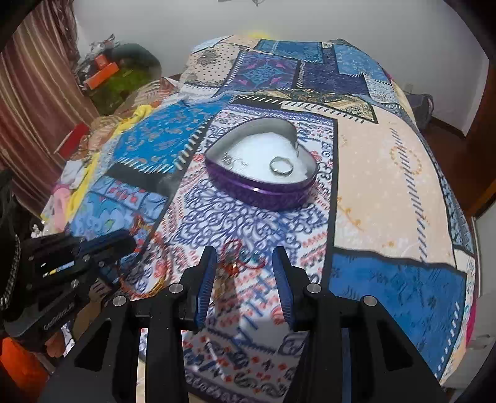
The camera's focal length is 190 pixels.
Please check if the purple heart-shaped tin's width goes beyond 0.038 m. yes
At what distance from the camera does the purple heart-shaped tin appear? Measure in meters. 0.152
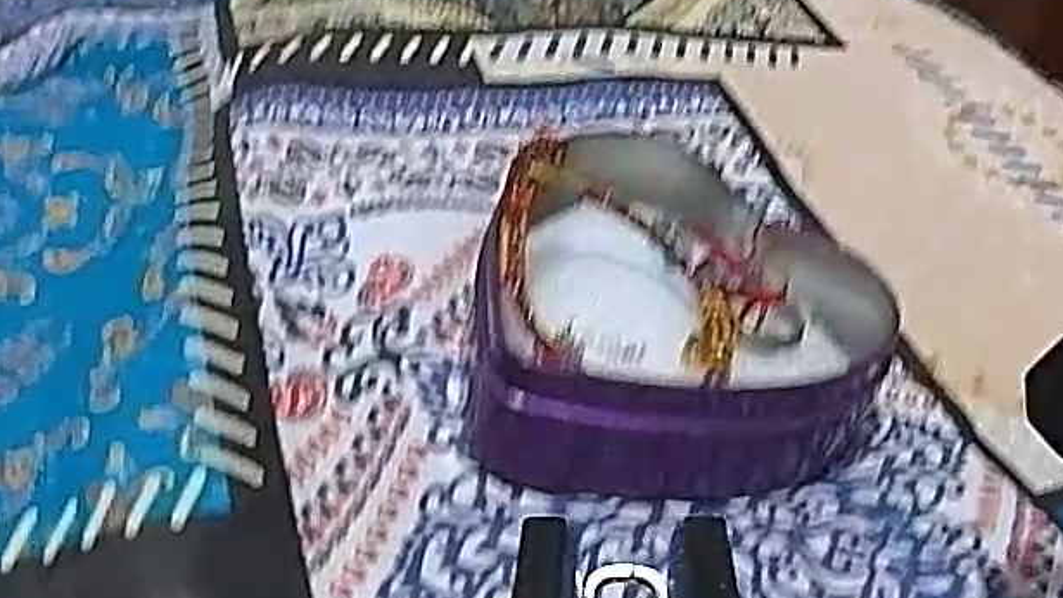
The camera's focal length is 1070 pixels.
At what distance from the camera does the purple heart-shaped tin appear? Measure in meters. 0.213
